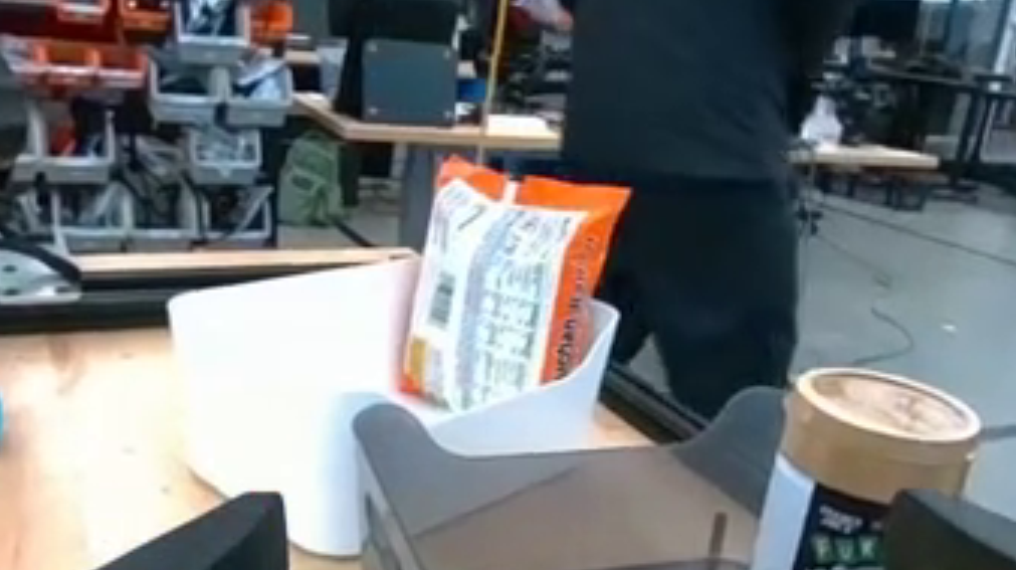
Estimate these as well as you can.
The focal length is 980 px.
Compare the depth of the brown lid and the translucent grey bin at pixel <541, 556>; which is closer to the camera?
brown lid
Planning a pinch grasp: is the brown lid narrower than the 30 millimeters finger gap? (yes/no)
No.
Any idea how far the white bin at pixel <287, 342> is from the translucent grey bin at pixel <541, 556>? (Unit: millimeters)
183
